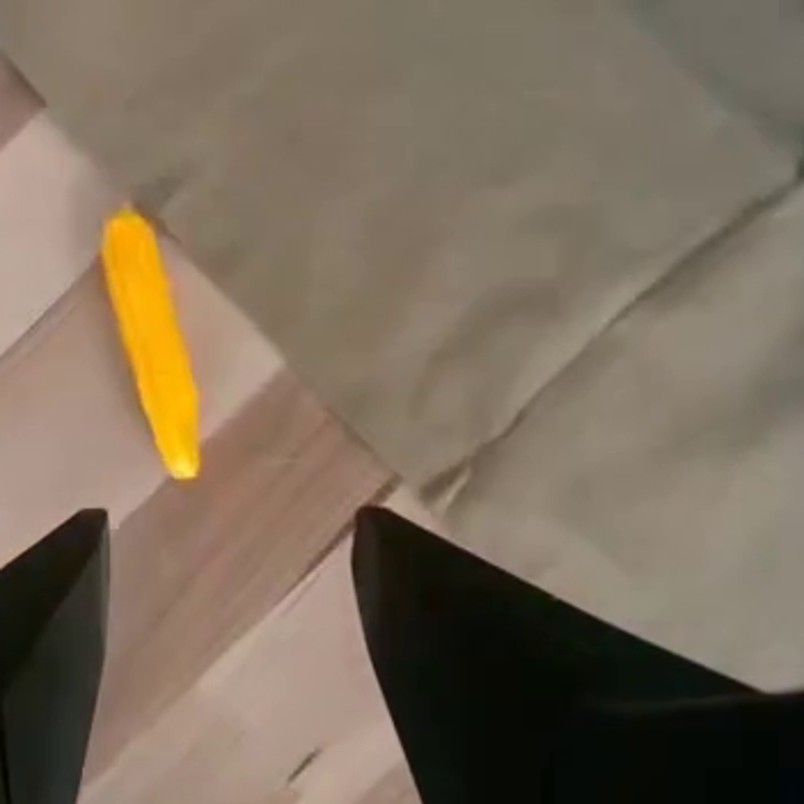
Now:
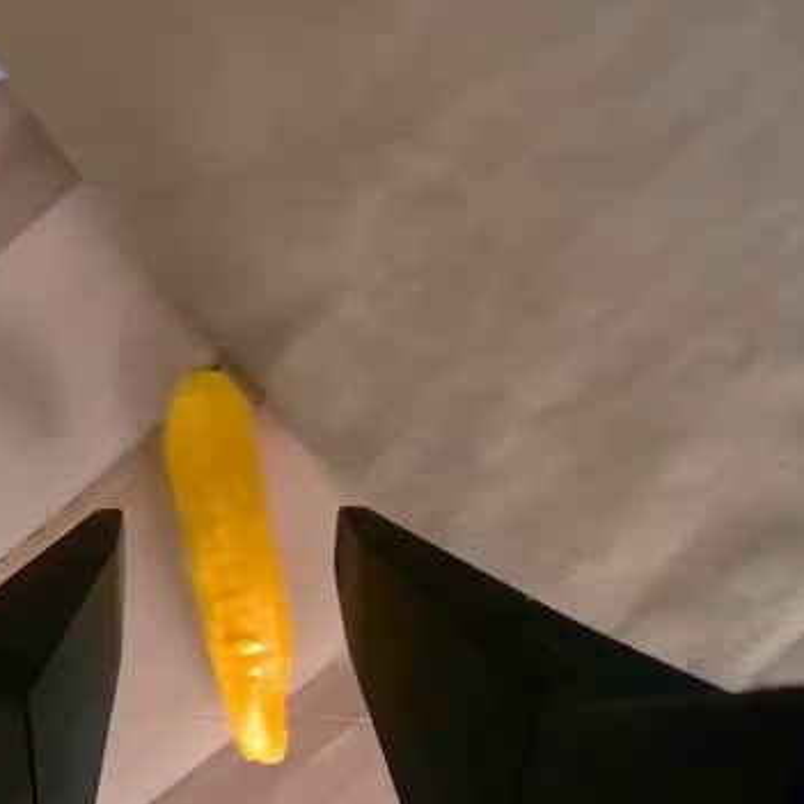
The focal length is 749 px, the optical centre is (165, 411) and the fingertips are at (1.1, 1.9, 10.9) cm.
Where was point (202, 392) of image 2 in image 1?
[119, 219]
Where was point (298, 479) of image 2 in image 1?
[190, 279]
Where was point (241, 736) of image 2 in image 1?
[169, 460]
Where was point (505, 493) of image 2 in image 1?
[328, 290]
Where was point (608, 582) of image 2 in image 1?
[408, 344]
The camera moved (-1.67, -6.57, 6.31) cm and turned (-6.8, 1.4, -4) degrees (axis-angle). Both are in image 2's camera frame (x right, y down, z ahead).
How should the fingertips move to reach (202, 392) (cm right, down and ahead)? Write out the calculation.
Same point in image 1: (119, 219)
Lens distortion: small
Corrected for the turn = (119, 219) rotated by (6.8, -1.4, 4) degrees = (116, 117)
Parallax in y = 117 − 392 = -275 px
Pixels from centre = 117 − 411 = -294 px
Depth = (focal length × move down − pixels from centre × move ahead) ÷ parallax = (749 × (-6.57) − (-294) × 6.31) ÷ (-275) = (-4920.93 − (-1855.14)) ÷ (-275) = -3065.79 ÷ (-275) = 11.1 cm
Right of the camera = (x − centre x) × depth ÷ focal length = (202 − 165) × 11.1 ÷ 749 = 0.5 cm
Down from the camera = (y − centre y) × depth ÷ focal length = (392 − 411) × 11.1 ÷ 749 = -0.3 cm
Offset = (right, down, depth) − fingertips = (0.5, -0.3, 11.1) − (1.1, 1.9, 10.9) = (-0.6, -2.2, 0.2) cm
Between the fingers? no
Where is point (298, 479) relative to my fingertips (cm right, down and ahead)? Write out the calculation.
Same point in image 1: (190, 279)
Lens distortion: small
Corrected for the turn = (190, 279) rotated by (6.8, -1.4, 4) degrees = (185, 187)
Parallax in y = 187 − 479 = -292 px
Pixels from centre = 187 − 411 = -224 px
Depth = (focal length × move down − pixels from centre × move ahead) ÷ parallax = (749 × (-6.57) − (-224) × 6.31) ÷ (-292) = (-4920.93 − (-1413.44)) ÷ (-292) = -3507.49 ÷ (-292) = 12.0 cm
Right of the camera = (x − centre x) × depth ÷ focal length = (298 − 165) × 12.0 ÷ 749 = 2.1 cm
Down from the camera = (y − centre y) × depth ÷ focal length = (479 − 411) × 12.0 ÷ 749 = 1.1 cm
Offset = (right, down, depth) − fingertips = (2.1, 1.1, 12.0) − (1.1, 1.9, 10.9) = (1.0, -0.8, 1.1) cm
Between the fingers? maybe
